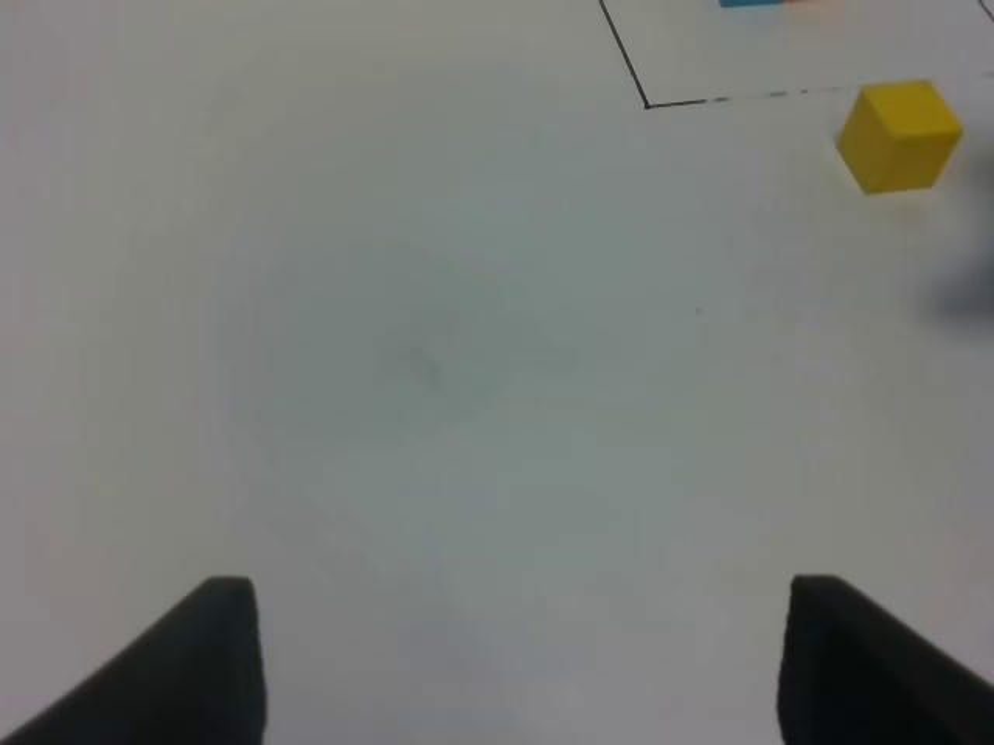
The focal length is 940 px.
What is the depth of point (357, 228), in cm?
45.8
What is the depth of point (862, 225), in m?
0.46
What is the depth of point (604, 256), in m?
0.45
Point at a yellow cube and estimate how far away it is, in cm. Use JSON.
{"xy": [900, 137], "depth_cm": 44.9}
